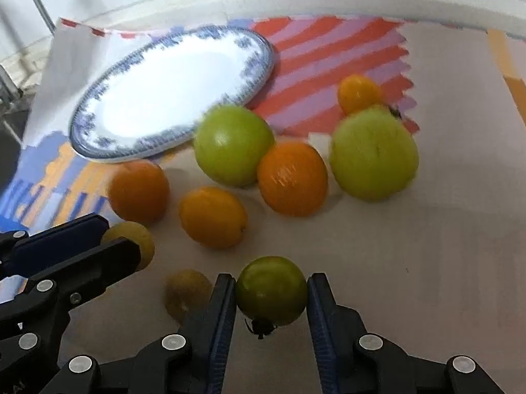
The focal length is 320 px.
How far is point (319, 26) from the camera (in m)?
0.309
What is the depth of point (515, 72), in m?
0.228
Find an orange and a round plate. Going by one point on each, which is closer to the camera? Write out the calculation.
Orange: pixel (293, 179), depth ≈ 15.9 cm
Round plate: pixel (151, 100), depth ≈ 28.5 cm
Compare the depths: 15.9 < 28.5
Closer: orange
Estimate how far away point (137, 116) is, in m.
0.273
